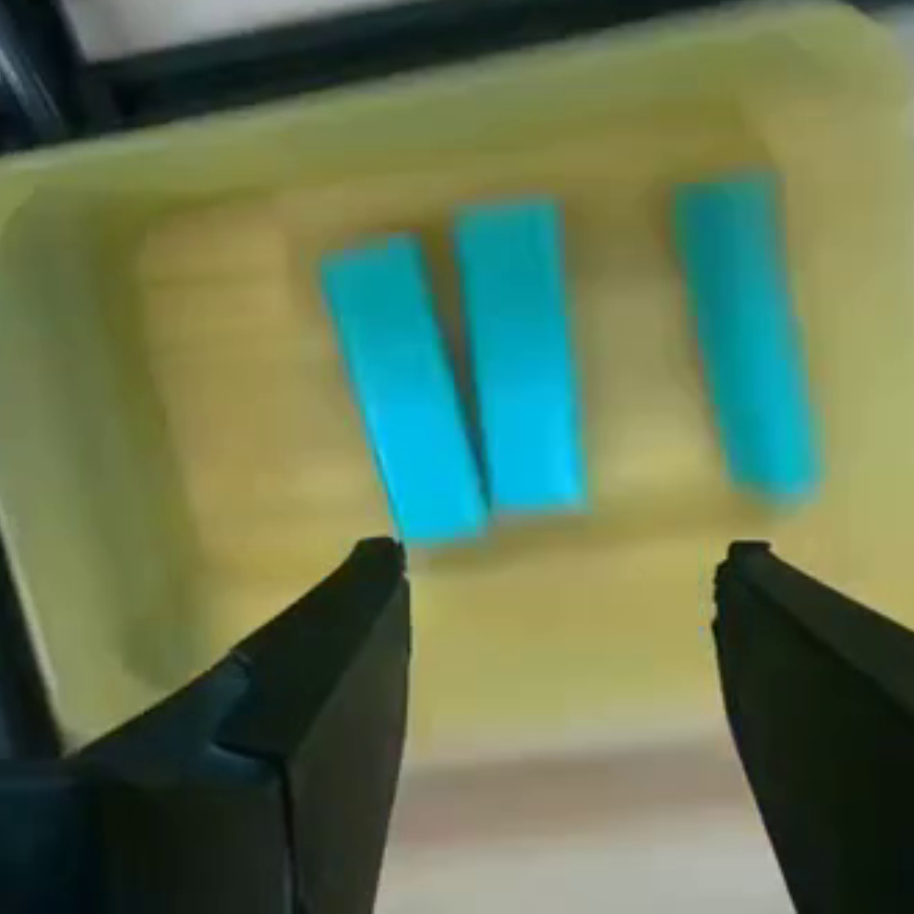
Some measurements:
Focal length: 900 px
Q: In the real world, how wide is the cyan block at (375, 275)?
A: around 0.9 in
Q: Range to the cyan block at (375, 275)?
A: around 8.6 in
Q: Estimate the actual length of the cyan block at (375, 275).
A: around 3.0 in
